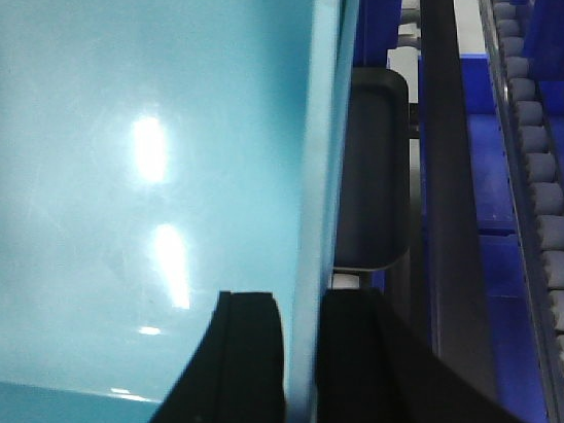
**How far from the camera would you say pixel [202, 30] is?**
Around 19.7 cm

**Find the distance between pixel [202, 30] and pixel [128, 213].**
Around 7.8 cm

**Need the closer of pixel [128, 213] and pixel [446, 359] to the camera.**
Pixel [128, 213]

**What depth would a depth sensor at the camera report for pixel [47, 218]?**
Around 20.6 cm

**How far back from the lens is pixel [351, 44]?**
Around 13.4 cm

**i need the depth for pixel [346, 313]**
Around 9.6 cm

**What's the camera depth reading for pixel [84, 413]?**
Around 20.7 cm

